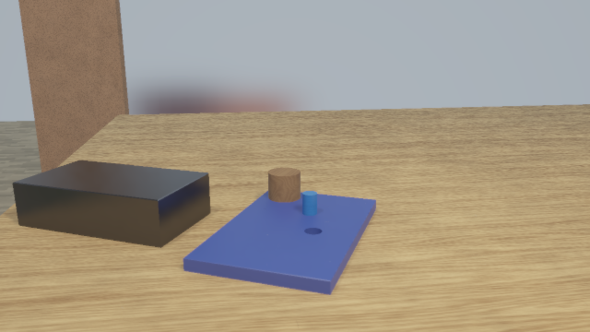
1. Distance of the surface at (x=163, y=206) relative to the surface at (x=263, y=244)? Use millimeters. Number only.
93
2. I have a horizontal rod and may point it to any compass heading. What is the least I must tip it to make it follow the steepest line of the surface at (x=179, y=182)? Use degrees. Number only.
1
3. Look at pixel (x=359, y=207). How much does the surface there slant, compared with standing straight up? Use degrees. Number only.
90
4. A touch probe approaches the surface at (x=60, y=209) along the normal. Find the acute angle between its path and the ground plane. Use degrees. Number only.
0
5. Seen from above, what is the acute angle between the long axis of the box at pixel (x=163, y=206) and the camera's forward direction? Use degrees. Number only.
71
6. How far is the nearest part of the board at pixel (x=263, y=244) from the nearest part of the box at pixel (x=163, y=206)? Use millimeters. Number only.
39
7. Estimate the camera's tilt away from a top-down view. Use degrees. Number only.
75
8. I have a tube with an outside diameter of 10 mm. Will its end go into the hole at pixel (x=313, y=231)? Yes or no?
Yes
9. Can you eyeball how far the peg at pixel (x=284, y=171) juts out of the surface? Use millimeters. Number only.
28
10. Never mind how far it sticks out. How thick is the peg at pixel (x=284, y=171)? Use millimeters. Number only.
34
